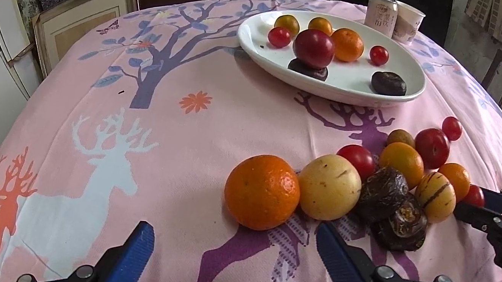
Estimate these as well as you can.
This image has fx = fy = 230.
the orange fruit seen at [262, 186] grip opening = 1.7 inches
the white paper cup seen at [409, 18] observed depth = 11.6 inches
